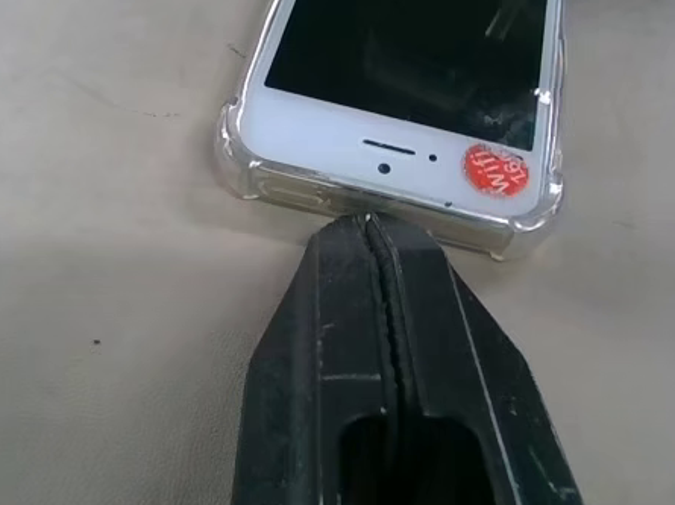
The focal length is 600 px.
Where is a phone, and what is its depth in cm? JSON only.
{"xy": [401, 91], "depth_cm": 11.2}
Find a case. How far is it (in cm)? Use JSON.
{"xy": [255, 178], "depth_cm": 10.4}
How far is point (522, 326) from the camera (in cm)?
10.2
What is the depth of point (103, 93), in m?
0.118
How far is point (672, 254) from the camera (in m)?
0.108
